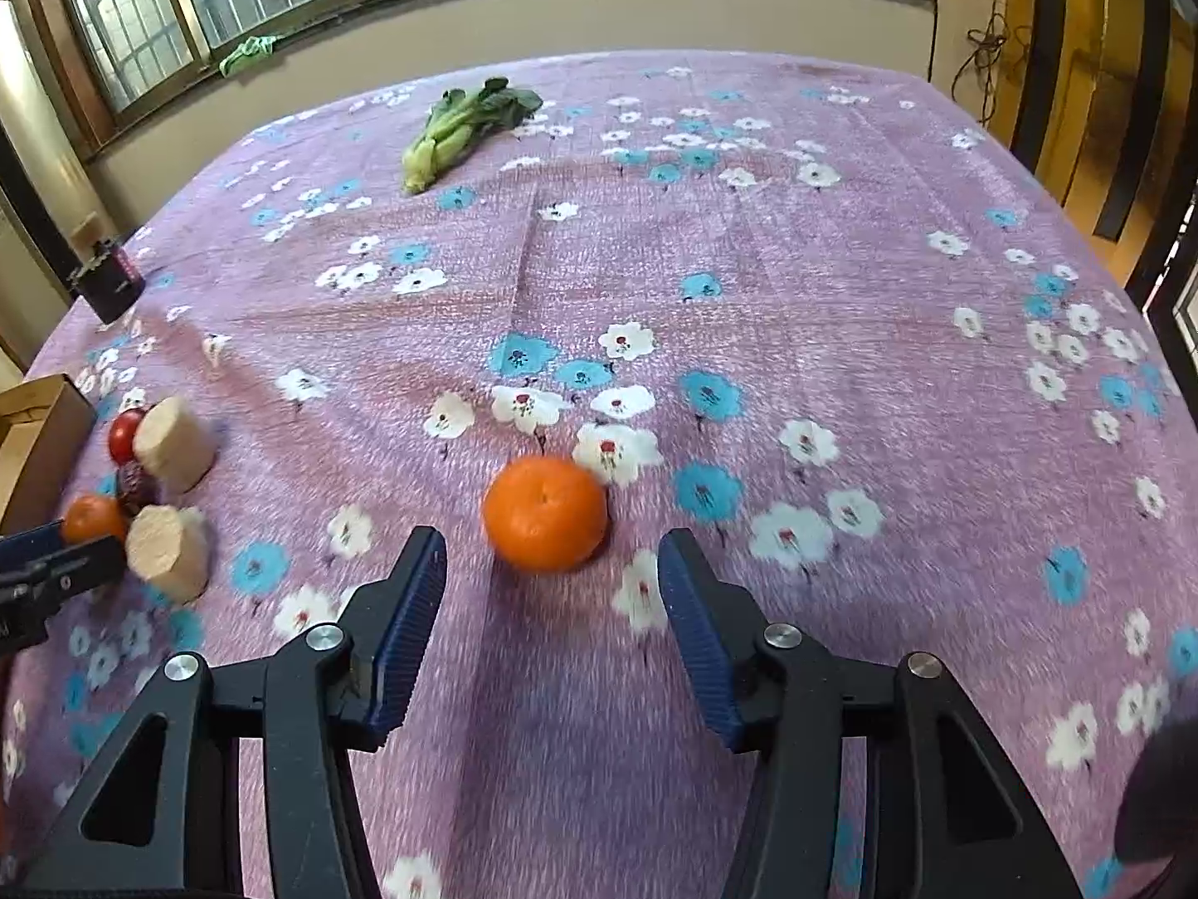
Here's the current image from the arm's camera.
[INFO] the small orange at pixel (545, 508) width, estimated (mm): 34
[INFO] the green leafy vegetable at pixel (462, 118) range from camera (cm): 32.9
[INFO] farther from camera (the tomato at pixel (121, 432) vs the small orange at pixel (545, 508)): tomato
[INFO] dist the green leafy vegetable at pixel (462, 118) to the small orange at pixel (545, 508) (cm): 31.6
